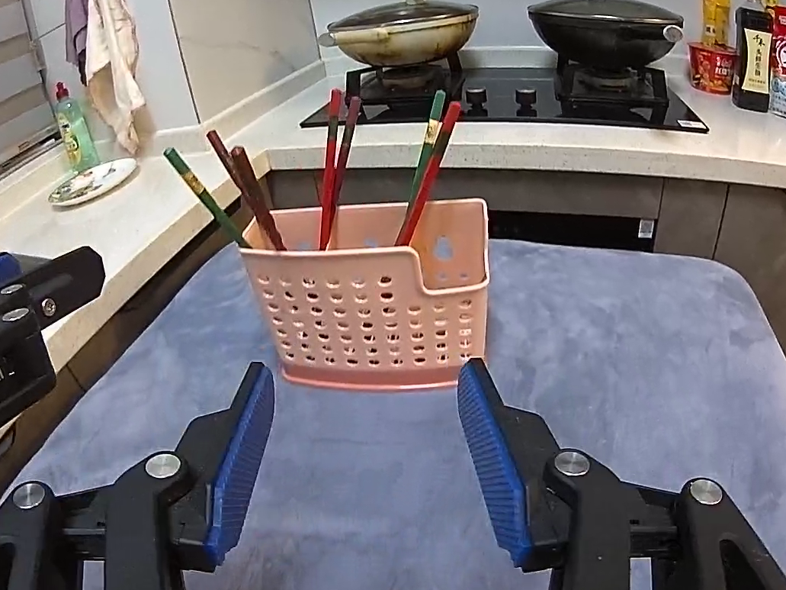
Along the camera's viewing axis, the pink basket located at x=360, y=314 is 36cm out.
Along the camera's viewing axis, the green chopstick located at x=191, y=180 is 30cm out.
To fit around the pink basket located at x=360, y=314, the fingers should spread 18cm.
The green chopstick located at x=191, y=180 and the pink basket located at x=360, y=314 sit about 16cm from each other.
